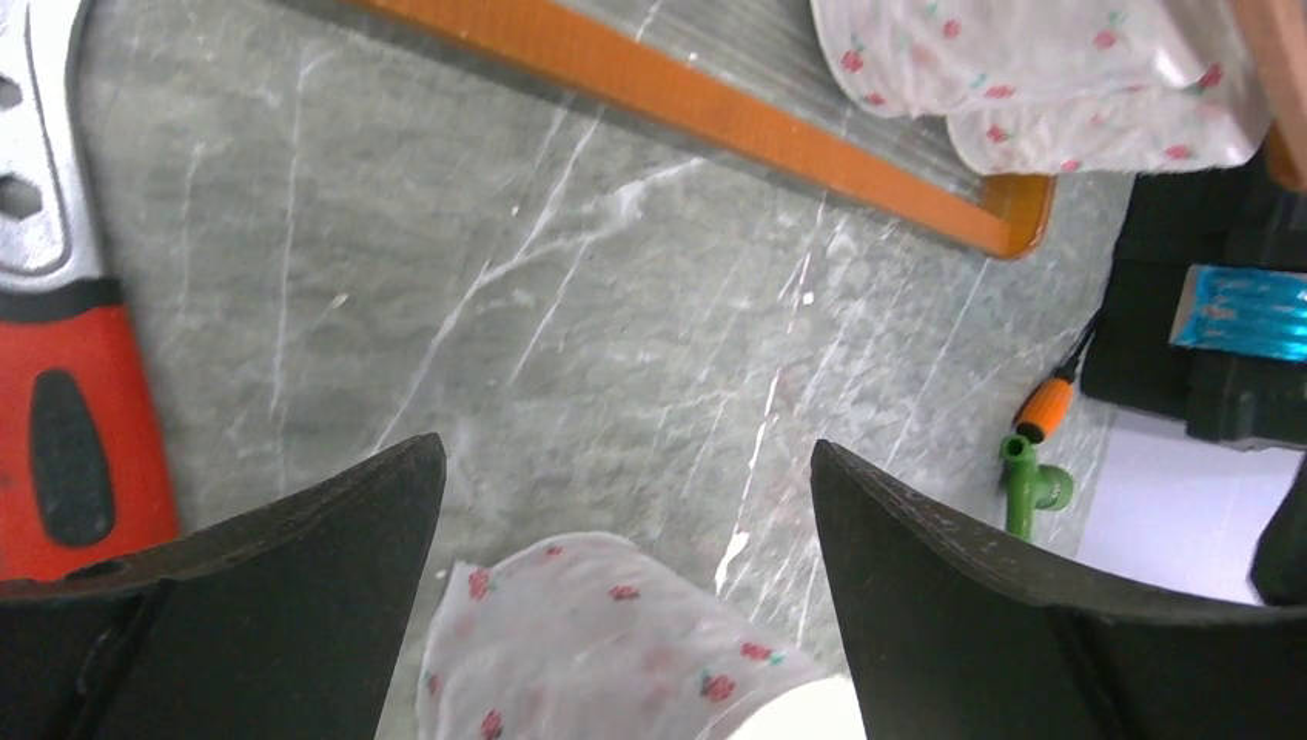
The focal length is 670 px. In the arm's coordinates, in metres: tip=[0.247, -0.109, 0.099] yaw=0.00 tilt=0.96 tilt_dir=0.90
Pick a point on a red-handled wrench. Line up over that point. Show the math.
Red-handled wrench: pixel (88, 509)
Going straight down, the gripper lands at: (448, 385)
Offset right in the picture ≈ -0.092 m
Offset up in the picture ≈ -0.015 m
Picture right, in the arm's axes = (cos(yaw), sin(yaw)) = (cos(0.00), sin(0.00)) = (1.000, 0.000)
Picture up, in the arm's axes = (-sin(yaw), cos(yaw)) = (0.000, 1.000)
Move = offset right × picture right + offset up × picture up = -0.092 × (1.000, 0.000) + (-0.015) × (0.000, 1.000) = (-0.092, -0.015) m
New position = tip + move = (0.247, -0.109) + (-0.092, -0.015) = (0.155, -0.124) m
Length of the move = √((-0.092)² + (-0.015)²) = 0.093 m
Lined up already (within 0.02 m)? 0.093 ≥ 0.02, so no
